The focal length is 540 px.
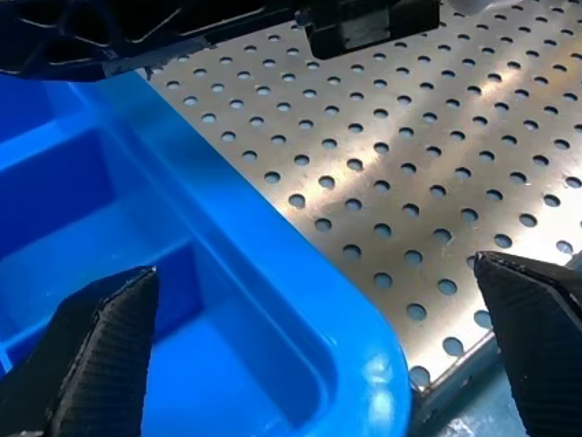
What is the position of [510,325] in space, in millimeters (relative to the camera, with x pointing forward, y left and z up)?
(96, -38, -19)

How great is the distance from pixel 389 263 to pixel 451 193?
4.5 cm

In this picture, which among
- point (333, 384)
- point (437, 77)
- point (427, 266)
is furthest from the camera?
point (437, 77)

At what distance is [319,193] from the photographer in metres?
0.218

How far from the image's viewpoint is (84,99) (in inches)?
6.12

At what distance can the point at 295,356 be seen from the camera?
4.62 inches

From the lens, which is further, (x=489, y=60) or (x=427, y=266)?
(x=489, y=60)

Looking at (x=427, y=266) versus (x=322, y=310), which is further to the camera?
(x=427, y=266)

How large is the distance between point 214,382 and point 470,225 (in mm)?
116

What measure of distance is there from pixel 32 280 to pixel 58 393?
0.122 m

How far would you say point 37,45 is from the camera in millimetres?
106

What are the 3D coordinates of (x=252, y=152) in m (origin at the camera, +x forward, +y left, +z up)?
(0.229, 0.016, 0.028)

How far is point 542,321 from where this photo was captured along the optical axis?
84mm

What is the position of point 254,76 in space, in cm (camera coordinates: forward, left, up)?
(26.0, 1.8, 6.9)

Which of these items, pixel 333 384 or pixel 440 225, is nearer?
pixel 333 384

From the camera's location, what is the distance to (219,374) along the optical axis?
15.7 centimetres

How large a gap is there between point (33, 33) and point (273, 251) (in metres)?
0.065

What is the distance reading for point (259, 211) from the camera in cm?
12.0

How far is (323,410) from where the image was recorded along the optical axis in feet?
0.323

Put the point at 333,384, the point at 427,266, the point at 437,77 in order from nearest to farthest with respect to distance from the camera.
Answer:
the point at 333,384 → the point at 427,266 → the point at 437,77

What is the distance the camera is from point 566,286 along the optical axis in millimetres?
82

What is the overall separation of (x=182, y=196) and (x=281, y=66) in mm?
156
